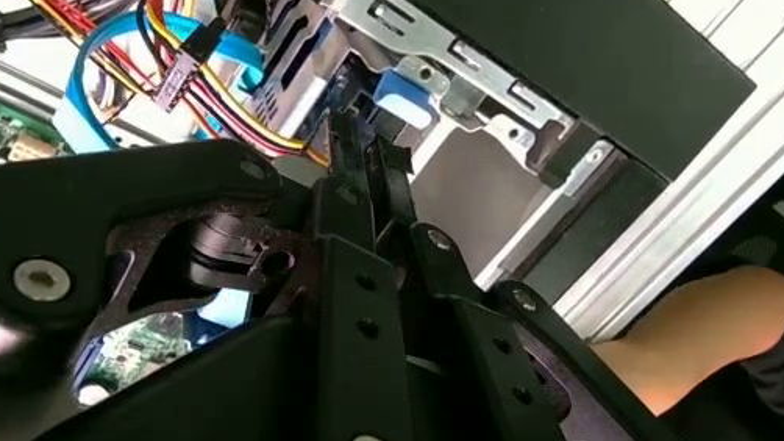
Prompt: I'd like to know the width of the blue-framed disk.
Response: 0.4 in.

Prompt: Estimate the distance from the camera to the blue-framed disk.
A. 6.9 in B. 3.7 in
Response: A

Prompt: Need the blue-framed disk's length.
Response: 0.8 in.

